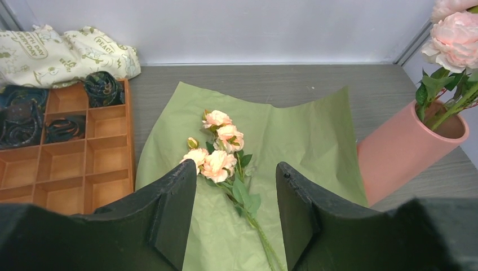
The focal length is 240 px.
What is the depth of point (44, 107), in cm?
53.7
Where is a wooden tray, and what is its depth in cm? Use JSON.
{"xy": [70, 176], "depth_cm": 51.0}
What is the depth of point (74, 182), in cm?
48.3
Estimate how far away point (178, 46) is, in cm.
70.9
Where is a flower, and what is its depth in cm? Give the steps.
Position in the image: (450, 50)
Edge pixels: (449, 15), (449, 70)
Span in the image = 70 - 15 = 55 px
Actual span ~ 6.4 cm
Depth = focal length * actual span / span in the image = 240 * 6.4 / 55 = 27.9 cm
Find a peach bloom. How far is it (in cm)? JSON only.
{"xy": [442, 11], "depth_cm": 31.7}
